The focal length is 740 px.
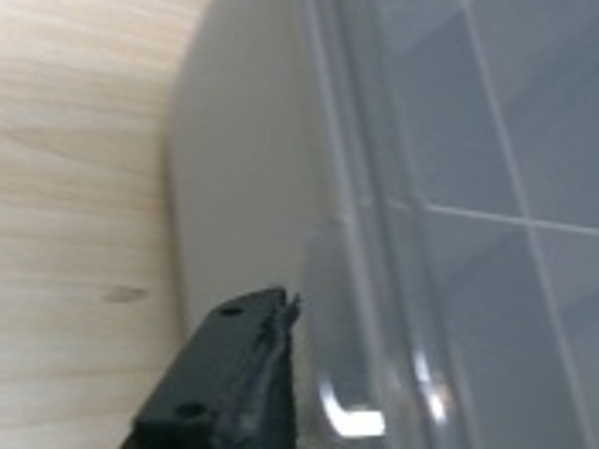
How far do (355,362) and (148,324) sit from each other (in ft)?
0.319

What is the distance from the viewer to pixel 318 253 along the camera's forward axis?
0.090 metres

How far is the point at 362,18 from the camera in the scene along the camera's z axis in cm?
10.1

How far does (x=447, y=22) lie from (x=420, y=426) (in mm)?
134

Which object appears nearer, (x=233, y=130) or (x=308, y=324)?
(x=308, y=324)

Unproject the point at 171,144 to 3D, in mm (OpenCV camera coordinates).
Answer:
(-29, -18, 181)

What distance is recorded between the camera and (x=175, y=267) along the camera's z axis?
0.178 meters

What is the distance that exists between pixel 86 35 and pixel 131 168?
1.47 inches

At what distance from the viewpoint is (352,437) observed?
0.261 feet

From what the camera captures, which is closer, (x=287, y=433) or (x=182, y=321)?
(x=287, y=433)

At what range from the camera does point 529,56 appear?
0.204 meters

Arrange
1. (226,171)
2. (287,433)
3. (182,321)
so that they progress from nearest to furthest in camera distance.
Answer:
1. (287,433)
2. (226,171)
3. (182,321)

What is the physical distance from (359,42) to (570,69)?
0.133m

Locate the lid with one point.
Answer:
(576, 222)

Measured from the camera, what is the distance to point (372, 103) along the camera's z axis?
95 millimetres

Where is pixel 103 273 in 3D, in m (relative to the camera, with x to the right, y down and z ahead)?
(-0.042, 0.011, 0.169)

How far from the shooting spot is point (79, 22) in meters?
0.198

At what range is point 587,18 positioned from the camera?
21.2 cm
